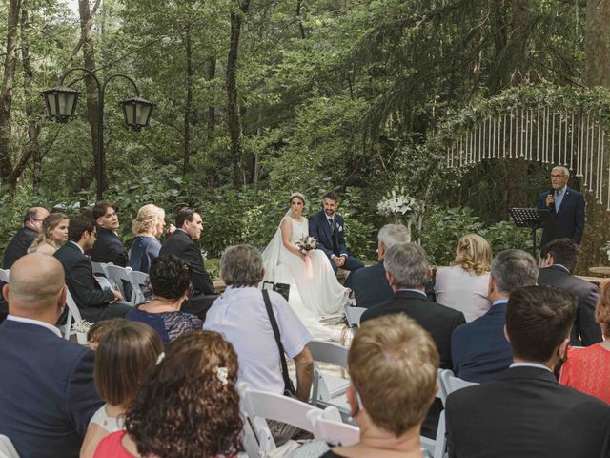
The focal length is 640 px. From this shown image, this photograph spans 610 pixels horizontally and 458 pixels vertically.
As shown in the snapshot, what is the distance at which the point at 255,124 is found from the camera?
22.6 m

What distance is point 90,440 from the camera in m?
2.19

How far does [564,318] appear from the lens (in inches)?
90.3

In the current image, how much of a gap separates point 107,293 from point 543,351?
14.7ft

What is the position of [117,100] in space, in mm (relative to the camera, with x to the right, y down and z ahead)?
(-5912, -4047, 20078)

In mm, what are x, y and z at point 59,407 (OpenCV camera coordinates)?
(-954, 695, 2473)

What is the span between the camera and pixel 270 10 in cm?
2502

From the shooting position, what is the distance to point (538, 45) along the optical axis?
42.3ft

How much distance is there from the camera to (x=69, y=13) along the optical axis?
65.3ft

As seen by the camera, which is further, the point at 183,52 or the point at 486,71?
the point at 183,52

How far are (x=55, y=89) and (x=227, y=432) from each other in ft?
26.6

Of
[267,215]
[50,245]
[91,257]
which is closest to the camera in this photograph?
[50,245]

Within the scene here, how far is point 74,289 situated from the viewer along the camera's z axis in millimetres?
5711

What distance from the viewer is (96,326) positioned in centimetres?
309

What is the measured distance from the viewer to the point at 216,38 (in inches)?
699

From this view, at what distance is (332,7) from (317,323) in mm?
19710

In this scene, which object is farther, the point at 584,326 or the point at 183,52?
the point at 183,52

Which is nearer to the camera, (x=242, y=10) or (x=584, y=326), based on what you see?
(x=584, y=326)

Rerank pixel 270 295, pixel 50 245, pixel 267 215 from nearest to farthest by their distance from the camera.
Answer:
pixel 270 295 → pixel 50 245 → pixel 267 215

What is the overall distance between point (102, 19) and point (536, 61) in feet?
57.2

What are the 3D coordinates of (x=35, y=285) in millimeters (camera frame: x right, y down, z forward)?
(-1111, 234, 2625)

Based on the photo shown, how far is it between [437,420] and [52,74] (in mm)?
16507

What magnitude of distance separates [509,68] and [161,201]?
777cm
